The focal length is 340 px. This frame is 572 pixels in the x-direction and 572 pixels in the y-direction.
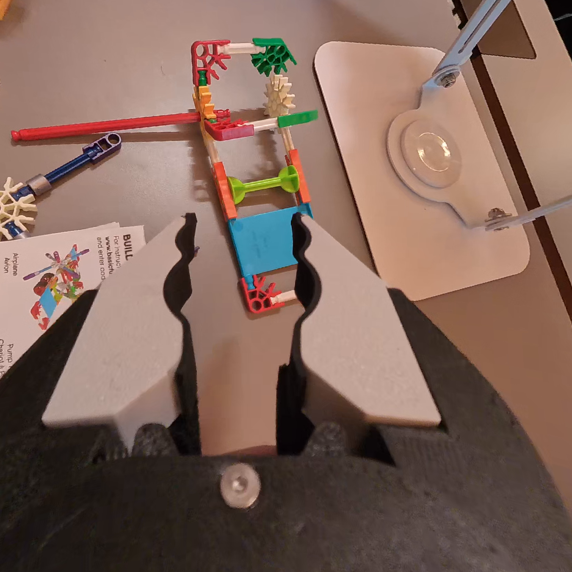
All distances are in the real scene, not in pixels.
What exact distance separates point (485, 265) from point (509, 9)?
1.115ft

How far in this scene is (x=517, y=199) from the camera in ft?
1.13

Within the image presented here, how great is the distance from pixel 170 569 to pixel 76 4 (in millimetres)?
300

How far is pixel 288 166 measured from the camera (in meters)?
0.23

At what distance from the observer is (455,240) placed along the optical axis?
0.30 metres

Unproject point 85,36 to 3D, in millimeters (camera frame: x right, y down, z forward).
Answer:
(-135, -167, 196)

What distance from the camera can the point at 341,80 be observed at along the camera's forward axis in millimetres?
277

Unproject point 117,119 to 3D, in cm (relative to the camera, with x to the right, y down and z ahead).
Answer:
(-11.0, -10.7, 19.7)

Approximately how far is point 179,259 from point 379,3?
36.6 centimetres

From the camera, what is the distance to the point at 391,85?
0.985 feet

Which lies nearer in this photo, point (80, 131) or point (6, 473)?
point (6, 473)

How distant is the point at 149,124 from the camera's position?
19.6cm

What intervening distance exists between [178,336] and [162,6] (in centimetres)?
27.1

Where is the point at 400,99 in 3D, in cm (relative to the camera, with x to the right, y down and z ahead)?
(9.8, -16.6, 30.1)

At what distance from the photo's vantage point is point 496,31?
0.39 metres

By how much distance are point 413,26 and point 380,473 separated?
41.3 centimetres

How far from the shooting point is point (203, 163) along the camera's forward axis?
0.22 m

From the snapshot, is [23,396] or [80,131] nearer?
[23,396]

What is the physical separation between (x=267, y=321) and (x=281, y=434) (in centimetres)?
6.6

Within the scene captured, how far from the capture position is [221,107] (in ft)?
0.76
